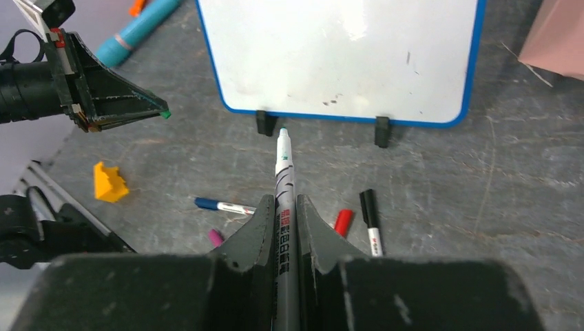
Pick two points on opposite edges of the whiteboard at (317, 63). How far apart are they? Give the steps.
Physical size: about 29.4 cm
Opposite edges: (212, 63), (474, 63)
Size in the image = 474 - 212 = 262 px
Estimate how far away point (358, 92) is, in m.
0.31
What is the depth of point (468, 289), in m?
0.03
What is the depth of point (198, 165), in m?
0.44
